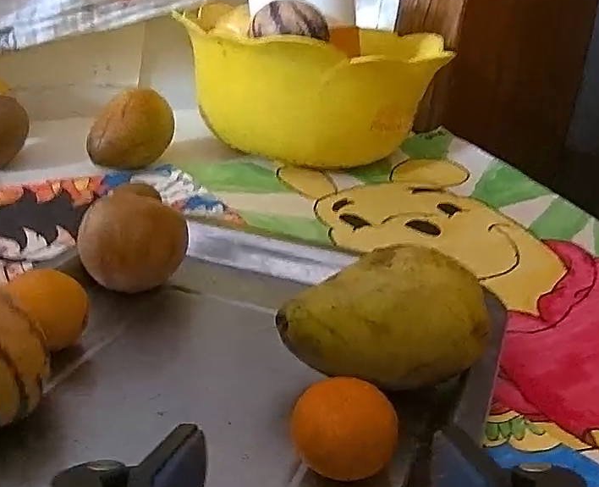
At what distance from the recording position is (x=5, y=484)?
0.17 m

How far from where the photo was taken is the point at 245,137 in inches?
17.23

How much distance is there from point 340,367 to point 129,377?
80 millimetres

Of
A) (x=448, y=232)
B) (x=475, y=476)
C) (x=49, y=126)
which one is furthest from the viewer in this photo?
(x=49, y=126)

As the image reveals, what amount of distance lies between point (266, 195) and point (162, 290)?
141 mm

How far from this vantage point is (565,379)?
26.1cm

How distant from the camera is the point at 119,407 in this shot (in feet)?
0.70

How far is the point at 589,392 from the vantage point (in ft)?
0.83

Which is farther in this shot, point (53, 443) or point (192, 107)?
point (192, 107)

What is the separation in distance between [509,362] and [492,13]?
38.1 centimetres

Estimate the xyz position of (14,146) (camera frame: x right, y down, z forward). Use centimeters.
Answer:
(-19.2, -6.8, 39.5)

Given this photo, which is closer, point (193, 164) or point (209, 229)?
point (209, 229)

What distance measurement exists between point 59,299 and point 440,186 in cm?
31.0

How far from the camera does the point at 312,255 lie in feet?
1.01

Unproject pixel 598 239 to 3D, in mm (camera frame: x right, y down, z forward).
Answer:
(204, -5, 400)

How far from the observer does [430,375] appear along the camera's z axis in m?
0.21

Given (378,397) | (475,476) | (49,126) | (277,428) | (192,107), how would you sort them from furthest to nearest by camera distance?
(192,107)
(49,126)
(277,428)
(378,397)
(475,476)

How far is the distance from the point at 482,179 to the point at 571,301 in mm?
162

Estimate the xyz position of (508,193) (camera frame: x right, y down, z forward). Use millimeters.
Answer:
(155, -38, 454)

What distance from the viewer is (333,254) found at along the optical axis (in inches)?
11.97

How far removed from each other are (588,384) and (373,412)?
0.436 feet

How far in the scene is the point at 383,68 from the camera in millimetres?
392

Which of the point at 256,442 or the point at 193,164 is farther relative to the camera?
the point at 193,164
